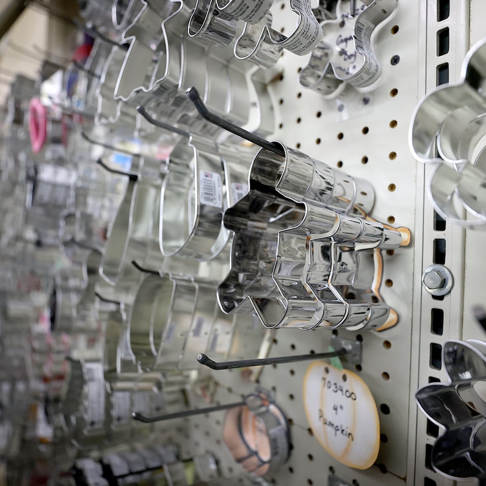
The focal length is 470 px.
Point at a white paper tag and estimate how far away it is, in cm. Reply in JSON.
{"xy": [341, 414], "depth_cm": 37.0}
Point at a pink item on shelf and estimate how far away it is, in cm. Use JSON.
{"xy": [37, 124], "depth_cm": 79.0}
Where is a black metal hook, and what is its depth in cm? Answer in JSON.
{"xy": [184, 413], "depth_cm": 42.3}
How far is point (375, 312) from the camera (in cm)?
32.5
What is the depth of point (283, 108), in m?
0.438
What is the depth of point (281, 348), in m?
0.445
